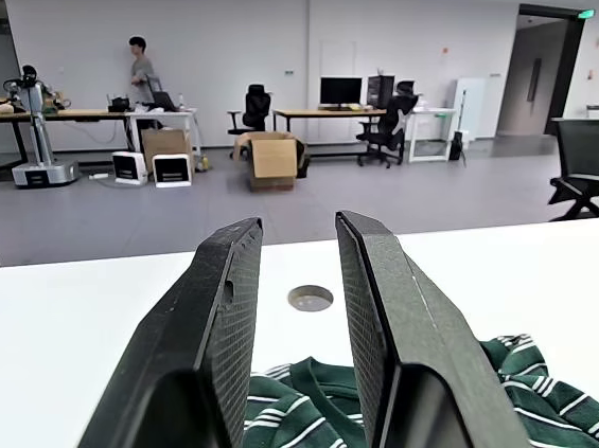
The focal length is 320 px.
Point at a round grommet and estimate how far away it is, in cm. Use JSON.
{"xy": [310, 298], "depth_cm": 39.3}
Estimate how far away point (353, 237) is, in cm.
7.6
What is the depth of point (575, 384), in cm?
26.7
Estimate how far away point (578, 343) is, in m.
0.317
